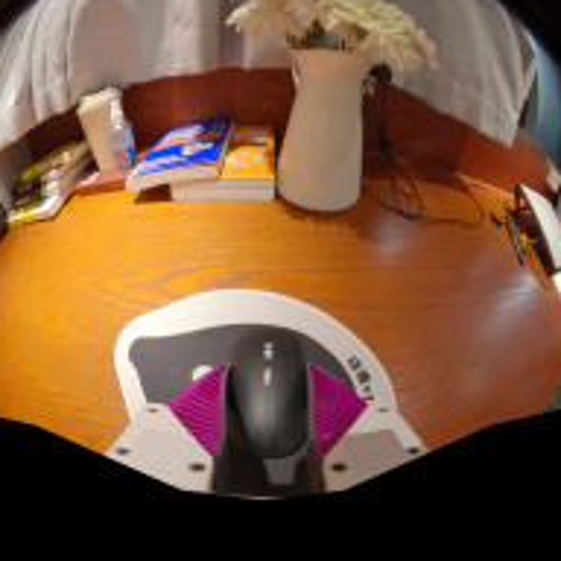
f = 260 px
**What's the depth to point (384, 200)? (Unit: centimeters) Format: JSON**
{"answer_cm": 37}

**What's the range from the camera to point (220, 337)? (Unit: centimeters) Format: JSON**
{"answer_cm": 22}

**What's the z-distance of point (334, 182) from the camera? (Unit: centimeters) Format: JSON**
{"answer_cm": 31}

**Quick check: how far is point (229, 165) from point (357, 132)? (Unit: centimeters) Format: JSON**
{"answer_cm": 19}

